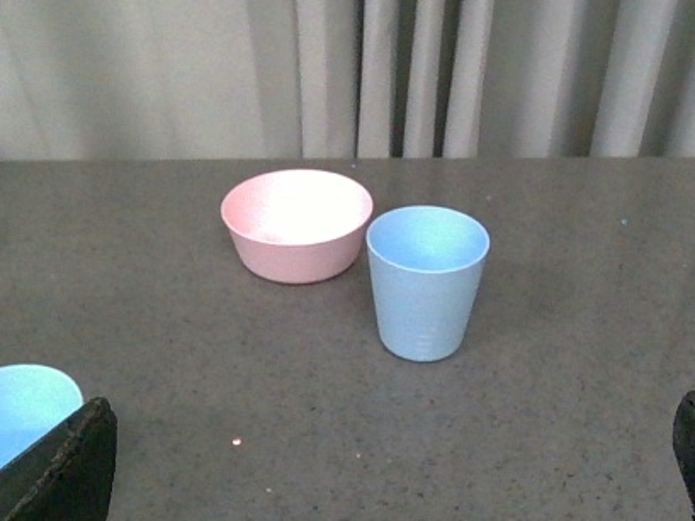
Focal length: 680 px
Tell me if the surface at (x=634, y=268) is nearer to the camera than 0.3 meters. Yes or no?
No.
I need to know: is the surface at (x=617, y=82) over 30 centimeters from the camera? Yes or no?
Yes.
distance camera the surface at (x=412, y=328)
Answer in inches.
The surface at (x=412, y=328) sits about 16.9 inches away.
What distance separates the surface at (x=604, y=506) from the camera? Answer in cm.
That's 35.5 centimeters.
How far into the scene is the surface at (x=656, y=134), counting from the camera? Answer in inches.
28.4 inches or so.
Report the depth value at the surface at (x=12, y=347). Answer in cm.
The surface at (x=12, y=347) sits about 46.2 centimeters away.
